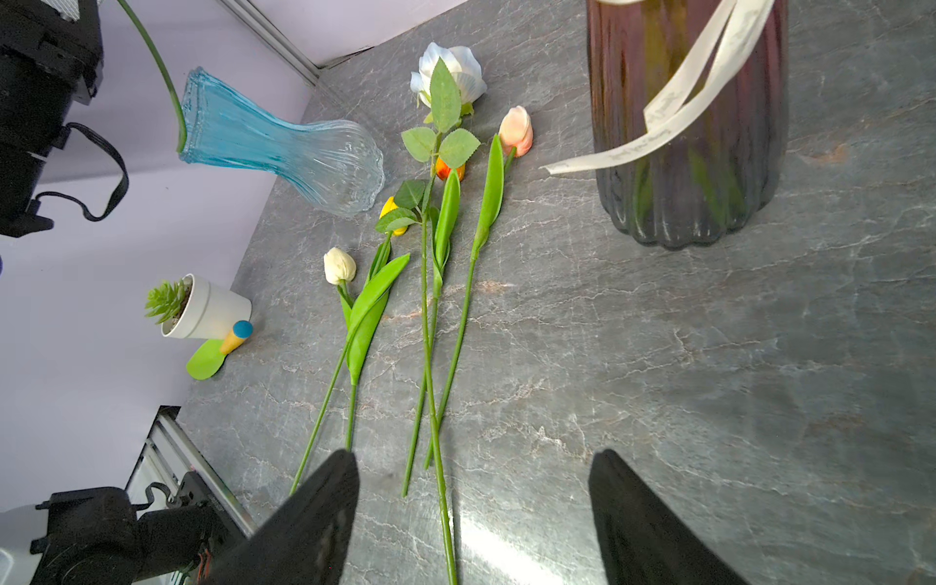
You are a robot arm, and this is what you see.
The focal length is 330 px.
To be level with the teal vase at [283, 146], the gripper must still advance 0.32m.
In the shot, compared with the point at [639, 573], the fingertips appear higher.
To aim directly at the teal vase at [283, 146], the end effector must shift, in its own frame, up.
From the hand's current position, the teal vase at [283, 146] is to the left.
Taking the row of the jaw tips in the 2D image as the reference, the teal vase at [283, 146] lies above it.
